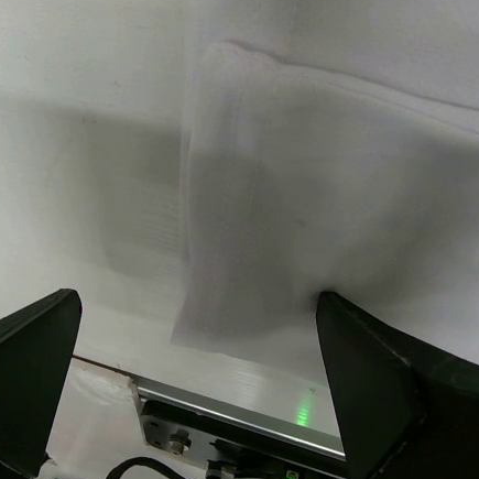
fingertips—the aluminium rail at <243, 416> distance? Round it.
around 0.13 m
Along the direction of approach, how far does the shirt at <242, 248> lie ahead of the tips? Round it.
around 0.01 m
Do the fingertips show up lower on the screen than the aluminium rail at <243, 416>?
no
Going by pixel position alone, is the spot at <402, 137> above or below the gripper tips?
above
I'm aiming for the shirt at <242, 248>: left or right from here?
right
